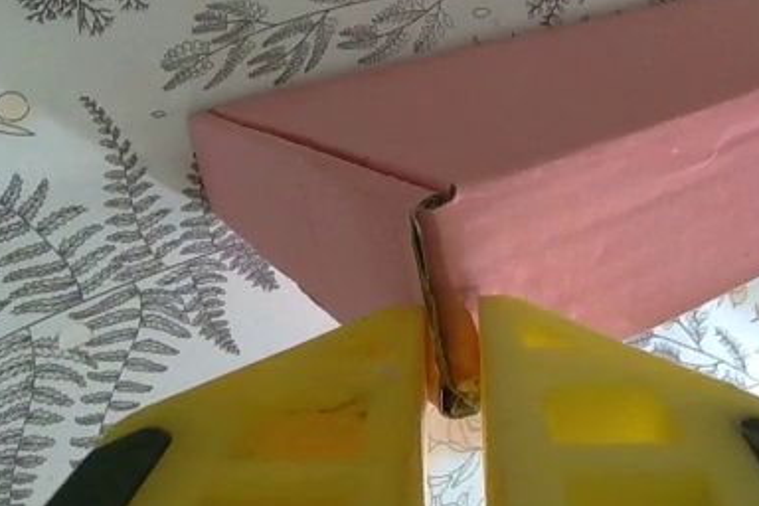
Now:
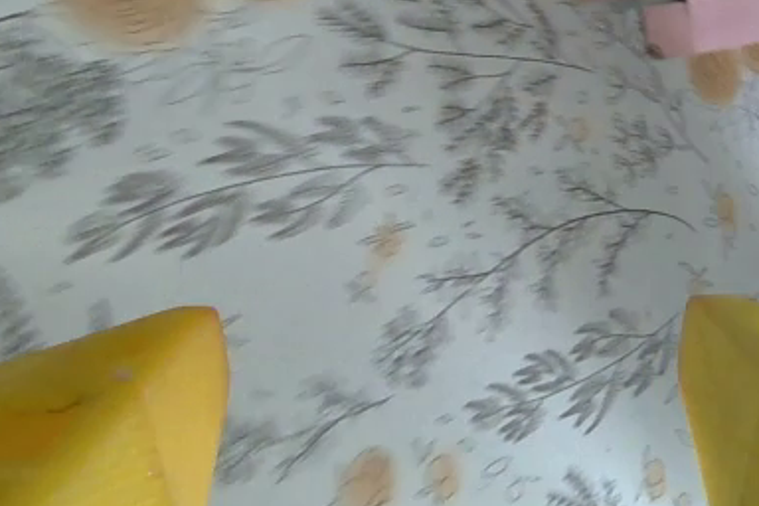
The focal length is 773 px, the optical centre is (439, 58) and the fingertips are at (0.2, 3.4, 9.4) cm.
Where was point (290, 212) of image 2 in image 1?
[377, 37]
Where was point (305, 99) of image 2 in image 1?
out of view
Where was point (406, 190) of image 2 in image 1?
[491, 13]
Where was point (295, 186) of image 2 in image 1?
[379, 11]
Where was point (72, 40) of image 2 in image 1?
out of view
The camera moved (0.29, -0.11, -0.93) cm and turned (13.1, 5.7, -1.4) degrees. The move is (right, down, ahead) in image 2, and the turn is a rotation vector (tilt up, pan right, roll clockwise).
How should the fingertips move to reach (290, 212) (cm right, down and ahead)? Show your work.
Match in image 1: (377, 37)
Lens distortion: small
Corrected for the turn = (377, 37) rotated by (-13.1, -5.7, 1.4) degrees = (295, 214)
Parallax in x = 295 - 290 = 5 px, too small to triangulate
Estimated depth ≈ 23.0 cm
Right of the camera = (x - centre x) × depth / focal length = (290 - 439) × 23.0 / 773 = -4.4 cm
Down from the camera = (y - centre y) × depth / focal length = (212 - 58) × 23.0 / 773 = 4.6 cm
From the fingertips = (right, down, depth) - fingertips = (-4.4, 4.6, 23.0) - (0.2, 3.4, 9.4) = (-4.6, 1.2, 13.6) cm
Would closing now pinch that exact spot? no
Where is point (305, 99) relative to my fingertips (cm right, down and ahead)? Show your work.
Match in image 1: out of view, so can't triangulate
Estimated depth ≈ 23.9 cm
Right of the camera = (x - centre x) × depth / focal length = (305 - 439) × 23.9 / 773 = -4.1 cm
Down from the camera = (y - centre y) × depth / focal length = (99 - 58) × 23.9 / 773 = 1.3 cm
From the fingertips = (right, down, depth) - fingertips = (-4.1, 1.3, 23.9) - (0.2, 3.4, 9.4) = (-4.3, -2.1, 14.5) cm
Would closing now pinch that exact spot? no
